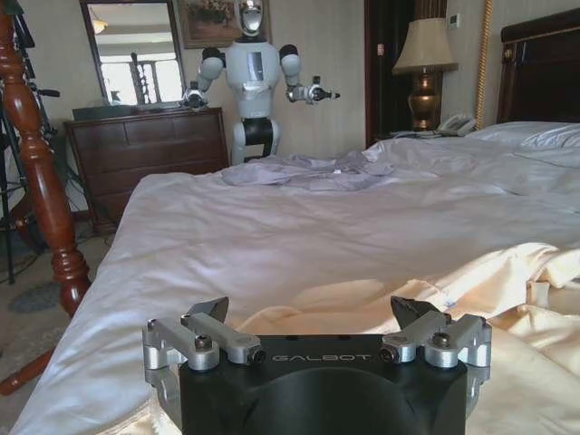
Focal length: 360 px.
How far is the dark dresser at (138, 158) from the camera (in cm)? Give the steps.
Actual span ≈ 116.8 cm
Edges: (80, 175), (224, 134)
Apparent span = √((224 - 80)² + (175 - 134)²) = 150 px
Depth = focal length · actual span / apparent span = 360 · 116.8 / 150 = 280.3 cm
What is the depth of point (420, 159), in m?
1.42
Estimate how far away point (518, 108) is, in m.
2.06
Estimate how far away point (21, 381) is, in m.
1.25
